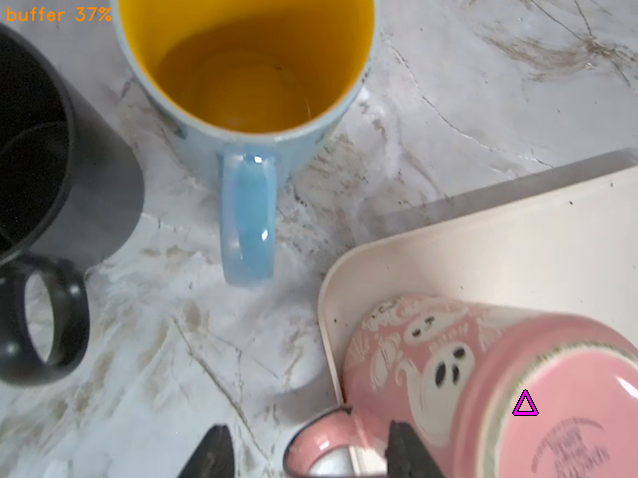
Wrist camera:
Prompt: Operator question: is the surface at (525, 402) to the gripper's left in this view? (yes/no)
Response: No.

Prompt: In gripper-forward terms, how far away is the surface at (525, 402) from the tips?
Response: Approx. 2.6 centimetres.

